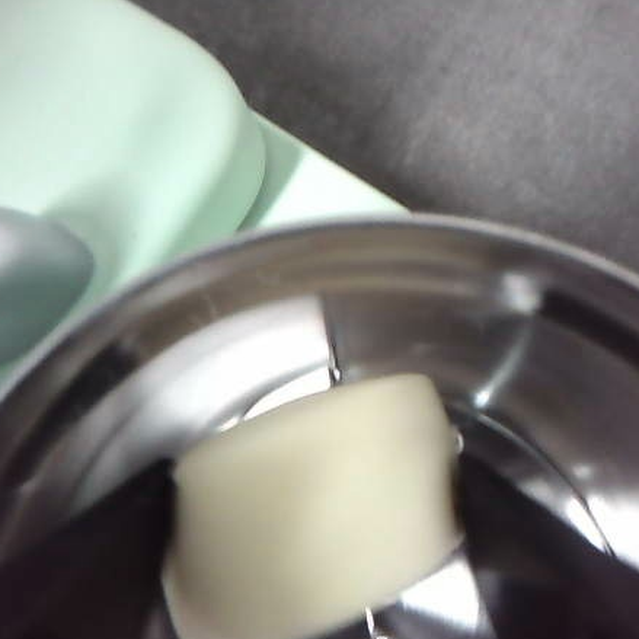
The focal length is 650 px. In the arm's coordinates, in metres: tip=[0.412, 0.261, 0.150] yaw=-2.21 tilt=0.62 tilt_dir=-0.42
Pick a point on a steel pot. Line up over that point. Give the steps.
Steel pot: at (607, 398)
Where the gripper would land: (319, 478)
Offset right in the picture ≈ 0.048 m
Offset up in the picture ≈ 0.014 m
Picture right, in the arm's axes = (cos(yaw), sin(yaw)) = (cos(-2.21), sin(-2.21)) = (-0.597, -0.803)
Picture up, in the arm's axes = (-sin(yaw), cos(yaw)) = (0.803, -0.597)
Move = offset right × picture right + offset up × picture up = 0.048 × (-0.597, -0.803) + 0.014 × (0.803, -0.597) = (-0.017, -0.047) m
New position = tip + move = (0.412, 0.261) + (-0.017, -0.047) = (0.395, 0.214) m
Length of the move = √((-0.017)² + (-0.047)²) = 0.050 m
Lined up before the move (within 0.02 m)? 0.050 ≥ 0.02, so no
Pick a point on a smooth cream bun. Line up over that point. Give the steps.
Smooth cream bun: at (312, 505)
Where the gripper would land: (319, 478)
Offset right in the picture ≈ 0.001 m
Offset up in the picture ≈ -0.004 m
Picture right, in the arm's axes = (cos(yaw), sin(yaw)) = (cos(-2.21), sin(-2.21)) = (-0.597, -0.803)
Picture up, in the arm's axes = (-sin(yaw), cos(yaw)) = (0.803, -0.597)
Move = offset right × picture right + offset up × picture up = 0.001 × (-0.597, -0.803) + (-0.004) × (0.803, -0.597) = (-0.004, 0.002) m
New position = tip + move = (0.412, 0.261) + (-0.004, 0.002) = (0.408, 0.263) m
Length of the move = √((-0.004)² + 0.002²) = 0.004 m
Lined up before the move (within 0.02 m)? 0.004 < 0.02, so yes
